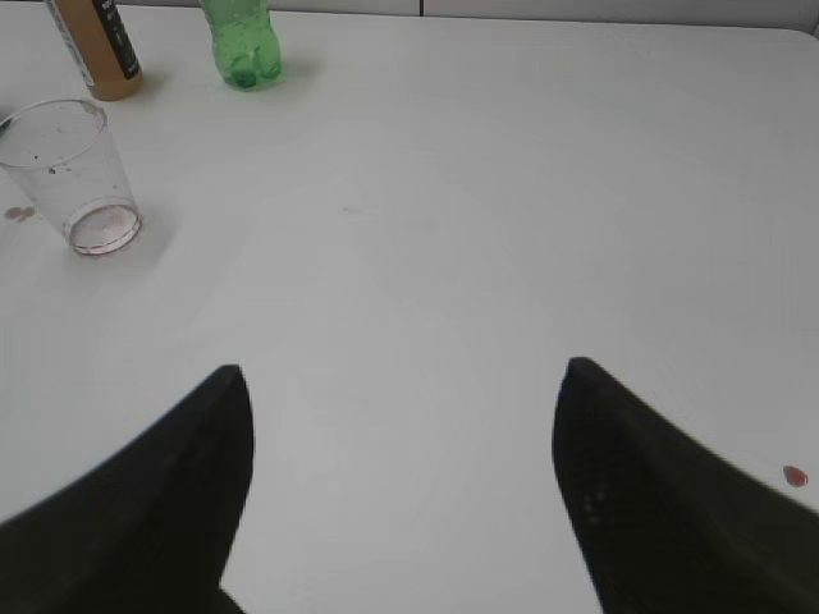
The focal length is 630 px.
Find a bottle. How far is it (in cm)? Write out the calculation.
Location: (90, 24)
Edge pixels: (73, 54), (123, 29)
Span in pixels = sqrt((123 - 73)**2 + (54 - 29)**2) = 56 px
Physical span ~ 4.9 cm
Distance from the camera = focal length * physical span / span in pixels = 630 * 4.9 / 56 = 55.1 cm
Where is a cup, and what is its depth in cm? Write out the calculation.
Location: (44, 137)
Edge pixels: (39, 102), (92, 253)
Span in pixels = sqrt((92 - 39)**2 + (253 - 102)**2) = 160 px
Physical span ~ 10.5 cm
Distance from the camera = focal length * physical span / span in pixels = 630 * 10.5 / 160 = 41.3 cm
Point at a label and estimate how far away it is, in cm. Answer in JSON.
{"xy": [123, 54], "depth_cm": 56.7}
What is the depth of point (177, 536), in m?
0.083
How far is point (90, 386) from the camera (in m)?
0.389
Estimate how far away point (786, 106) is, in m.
0.538
